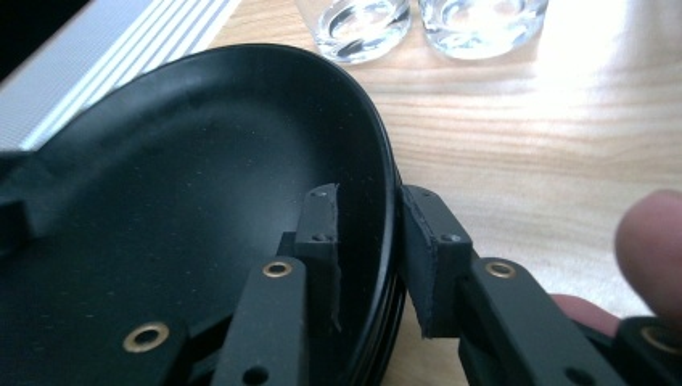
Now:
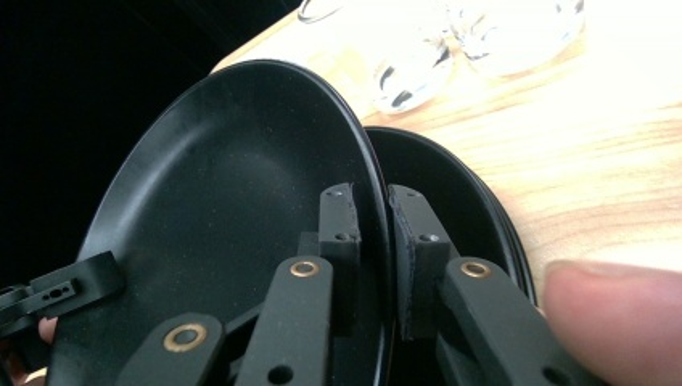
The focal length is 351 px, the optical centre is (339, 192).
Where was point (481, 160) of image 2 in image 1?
[404, 141]
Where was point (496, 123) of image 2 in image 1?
[429, 106]
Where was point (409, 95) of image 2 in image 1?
[356, 49]
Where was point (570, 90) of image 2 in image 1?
[506, 95]
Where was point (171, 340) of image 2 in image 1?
on the gripper
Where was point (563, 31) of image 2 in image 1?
[520, 30]
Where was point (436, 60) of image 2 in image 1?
[393, 18]
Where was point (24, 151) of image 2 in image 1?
out of view
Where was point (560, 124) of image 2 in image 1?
[486, 126]
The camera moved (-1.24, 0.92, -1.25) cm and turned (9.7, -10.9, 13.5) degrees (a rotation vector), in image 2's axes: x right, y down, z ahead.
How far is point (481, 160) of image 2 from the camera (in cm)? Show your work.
In image 1: (404, 141)
Lens distortion: small
Without the rotation = (404, 141) rotated by (-9.7, 10.9, -13.5) degrees = (467, 177)
Parallax in y = 177 - 160 = 17 px
Pixels from centre = 177 - 192 = -15 px
Depth = (focal length * move down - pixels from centre * move ahead) / parallax = (351 * 0.92 - (-15) * (-1.25)) / 17 = (322.92 - 18.75) / 17 = 304.17 / 17 = 17.9 cm
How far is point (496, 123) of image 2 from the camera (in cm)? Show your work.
In image 1: (429, 106)
Lens distortion: small
Without the rotation = (429, 106) rotated by (-9.7, 10.9, -13.5) degrees = (483, 136)
Parallax in x = 483 - 496 = -13 px
Pixels from centre = 483 - 339 = 144 px
Depth = (focal length * move right - pixels from centre * move ahead) / parallax = (351 * (-1.24) - 144 * (-1.25)) / (-13) = (-435.24 - (-180)) / (-13) = -255.24 / (-13) = 19.6 cm
